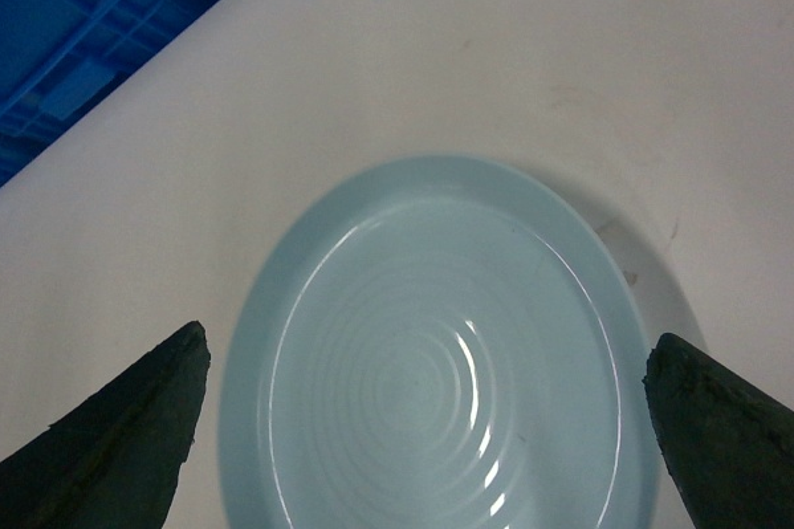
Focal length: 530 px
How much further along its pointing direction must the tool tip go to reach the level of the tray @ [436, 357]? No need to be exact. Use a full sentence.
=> The remaining forward travel before the fingers are even with the tray @ [436, 357] is 0.07 m.
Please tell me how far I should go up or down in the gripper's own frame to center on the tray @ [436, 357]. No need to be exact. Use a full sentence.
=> For the arm to point straight at the tray @ [436, 357], its up/down shift in the gripper frame is 0.07 m down.
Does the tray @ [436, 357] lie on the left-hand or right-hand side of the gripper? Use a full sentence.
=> To line up with the tray @ [436, 357], the gripper must shift right.
